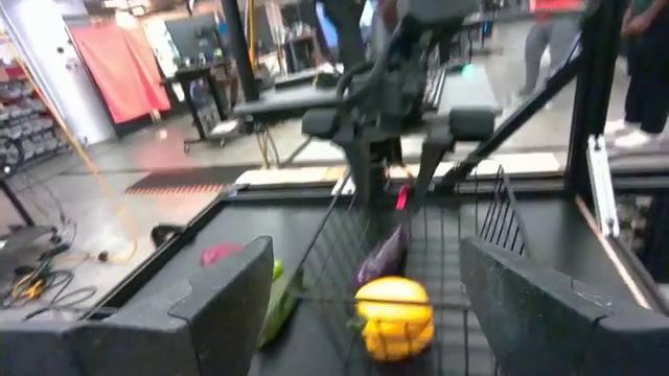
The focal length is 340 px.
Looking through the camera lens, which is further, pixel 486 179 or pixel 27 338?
pixel 486 179

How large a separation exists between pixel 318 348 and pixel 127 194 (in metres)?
3.66

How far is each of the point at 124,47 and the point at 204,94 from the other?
168.8 cm

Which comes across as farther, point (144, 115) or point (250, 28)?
point (144, 115)

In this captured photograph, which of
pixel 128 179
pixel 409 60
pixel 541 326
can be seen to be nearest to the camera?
pixel 541 326

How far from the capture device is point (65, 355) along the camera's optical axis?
0.04 m

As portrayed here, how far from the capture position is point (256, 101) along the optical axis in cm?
111.6

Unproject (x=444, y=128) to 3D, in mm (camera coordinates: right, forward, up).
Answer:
(100, 317, 58)

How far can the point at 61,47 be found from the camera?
4790mm

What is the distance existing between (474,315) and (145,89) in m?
6.11

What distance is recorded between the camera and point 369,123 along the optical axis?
1.104 ft

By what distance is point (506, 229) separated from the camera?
20.66 inches

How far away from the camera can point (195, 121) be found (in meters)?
4.32

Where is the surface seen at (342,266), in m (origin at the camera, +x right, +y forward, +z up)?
(0.007, 0.522, -0.117)

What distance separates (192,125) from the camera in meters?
5.26

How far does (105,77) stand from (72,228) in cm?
314.3

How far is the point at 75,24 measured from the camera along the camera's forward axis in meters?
4.70

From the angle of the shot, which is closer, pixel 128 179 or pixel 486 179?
pixel 486 179

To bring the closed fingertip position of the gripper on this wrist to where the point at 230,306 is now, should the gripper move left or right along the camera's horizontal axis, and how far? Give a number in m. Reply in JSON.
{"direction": "left", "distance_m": 0.033}

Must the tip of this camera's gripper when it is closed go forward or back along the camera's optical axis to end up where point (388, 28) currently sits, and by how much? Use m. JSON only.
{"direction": "forward", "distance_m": 0.184}

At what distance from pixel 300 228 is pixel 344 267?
0.516 ft

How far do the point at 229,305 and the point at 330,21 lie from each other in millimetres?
581

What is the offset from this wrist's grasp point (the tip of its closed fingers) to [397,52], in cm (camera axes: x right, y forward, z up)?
(4.4, 19.4, 14.4)

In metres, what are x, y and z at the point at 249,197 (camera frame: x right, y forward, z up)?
(-0.205, 0.787, -0.016)

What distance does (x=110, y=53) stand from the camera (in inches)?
195.65

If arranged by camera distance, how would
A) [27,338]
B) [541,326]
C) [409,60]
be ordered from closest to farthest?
[27,338]
[541,326]
[409,60]

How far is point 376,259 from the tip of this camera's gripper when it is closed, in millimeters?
363
